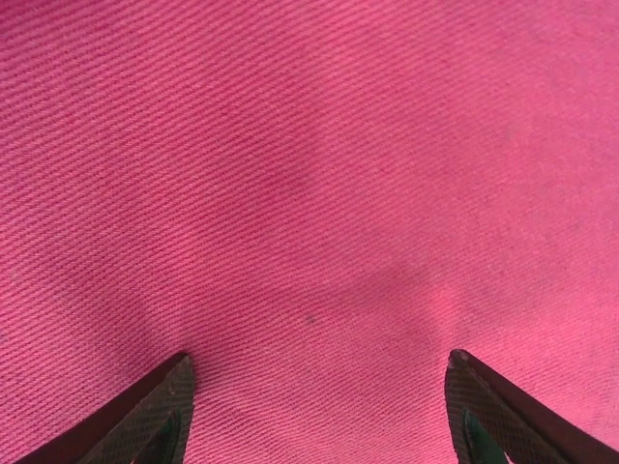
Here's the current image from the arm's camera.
The spot at (x=190, y=173) lies at roughly 8.2 centimeters from the camera.
Between the spot at (x=277, y=126) and the spot at (x=190, y=173), the distance is 2.1 centimeters.
In camera coordinates, the spot at (x=227, y=176) has a depth of 8.3 centimeters.
The direct distance between the spot at (x=462, y=179) and the spot at (x=594, y=103) works out to 3.6 centimeters.
Depth-wise, of the spot at (x=567, y=258) and the spot at (x=277, y=126), the nearer is the spot at (x=277, y=126).
The distance separating the spot at (x=227, y=176) and the spot at (x=567, y=258) is roughly 9.2 centimeters.
